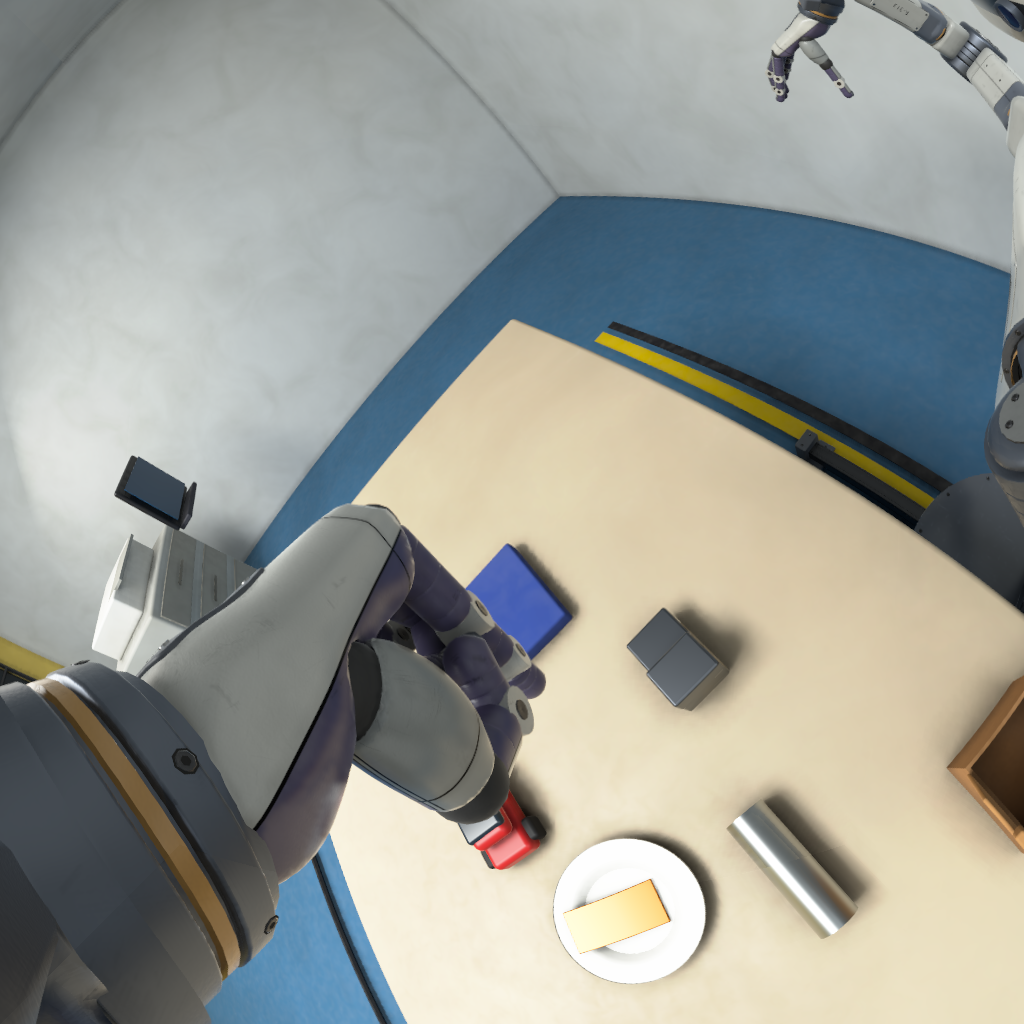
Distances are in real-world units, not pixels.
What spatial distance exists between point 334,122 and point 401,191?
2.180 ft

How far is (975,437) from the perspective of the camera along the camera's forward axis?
919 mm

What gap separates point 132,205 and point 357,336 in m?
1.802

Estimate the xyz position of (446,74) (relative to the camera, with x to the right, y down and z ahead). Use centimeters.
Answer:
(-42.9, -286.7, 230.8)

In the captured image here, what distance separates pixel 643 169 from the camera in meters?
2.212

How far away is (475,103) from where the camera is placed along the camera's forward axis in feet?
8.223

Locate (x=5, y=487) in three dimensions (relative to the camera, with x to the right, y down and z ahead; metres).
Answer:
(-3.618, -0.175, 2.175)

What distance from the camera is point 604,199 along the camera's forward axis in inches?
107.13

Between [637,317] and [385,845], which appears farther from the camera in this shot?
[637,317]

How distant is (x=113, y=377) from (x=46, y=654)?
2.691 metres

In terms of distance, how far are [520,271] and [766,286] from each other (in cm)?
169.0

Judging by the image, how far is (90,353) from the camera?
219.6 cm

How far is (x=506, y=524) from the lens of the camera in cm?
70.9

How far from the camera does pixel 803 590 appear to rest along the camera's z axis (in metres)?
0.416

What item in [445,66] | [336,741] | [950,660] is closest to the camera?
[336,741]

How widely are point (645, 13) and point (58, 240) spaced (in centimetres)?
331.6

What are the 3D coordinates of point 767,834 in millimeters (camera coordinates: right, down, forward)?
(208, 262, 302)

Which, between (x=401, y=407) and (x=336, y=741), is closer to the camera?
(x=336, y=741)

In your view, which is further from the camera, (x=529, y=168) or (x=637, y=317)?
(x=529, y=168)

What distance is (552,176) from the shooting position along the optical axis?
2.947 metres

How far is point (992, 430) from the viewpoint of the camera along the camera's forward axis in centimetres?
21.5

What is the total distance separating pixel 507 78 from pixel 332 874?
4181mm

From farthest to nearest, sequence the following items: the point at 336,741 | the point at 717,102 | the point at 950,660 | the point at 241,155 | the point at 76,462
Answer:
the point at 76,462, the point at 241,155, the point at 717,102, the point at 950,660, the point at 336,741
